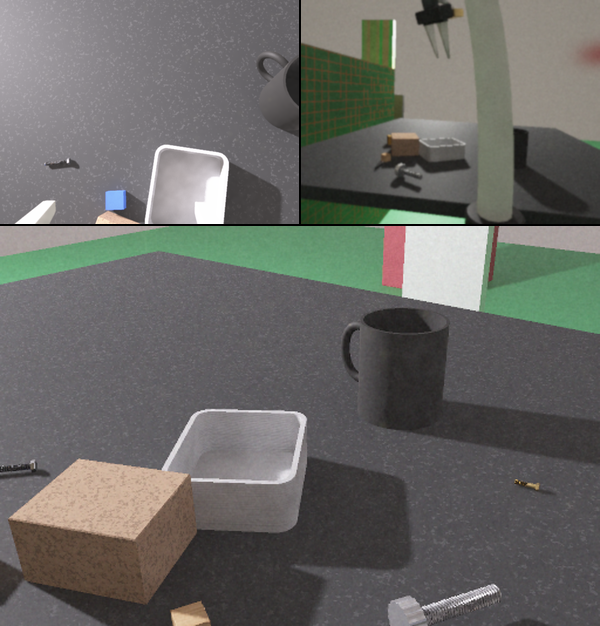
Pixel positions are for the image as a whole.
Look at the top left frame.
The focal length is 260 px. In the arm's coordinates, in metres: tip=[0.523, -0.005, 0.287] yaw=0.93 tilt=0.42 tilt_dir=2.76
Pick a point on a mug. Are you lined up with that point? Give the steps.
Mug: pixel (278, 94)
Where the gripper would land: (163, 180)
Error right in the picture ~ 0.154 m
Error up in the picture ~ 0.115 m
Picture right, in the arm's axes = (cos(yaw), sin(yaw)) = (cos(0.93), sin(0.93)) = (0.598, 0.802)
Picture up, in the arm's axes = (-sin(yaw), cos(yaw)) = (-0.802, 0.598)
Move = error right * picture right + error up * picture up = 0.154 * (0.598, 0.802) + 0.115 * (-0.802, 0.598) = (0.000, 0.192) m
New position = tip + move = (0.523, -0.005) + (0.000, 0.192) = (0.523, 0.187) m
Distance to move = sqrt(0.000**2 + 0.192**2) = 0.192 m
Lined up (within 0.02 m)? 0.192 >= 0.02, so no
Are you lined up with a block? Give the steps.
Block: pixel (116, 199)
Where the gripper would land: (163, 180)
Error right in the picture ~ -0.070 m
Error up in the picture ~ -0.028 m
Picture right, in the arm's axes = (cos(yaw), sin(yaw)) = (cos(0.93), sin(0.93)) = (0.598, 0.802)
Picture up, in the arm's axes = (-sin(yaw), cos(yaw)) = (-0.802, 0.598)
Move = error right * picture right + error up * picture up = -0.070 * (0.598, 0.802) + (-0.028) * (-0.802, 0.598) = (-0.019, -0.073) m
New position = tip + move = (0.523, -0.005) + (-0.019, -0.073) = (0.504, -0.078) m
Distance to move = sqrt((-0.019)**2 + (-0.073)**2) = 0.075 m
Lined up (within 0.02 m)? 0.075 >= 0.02, so no
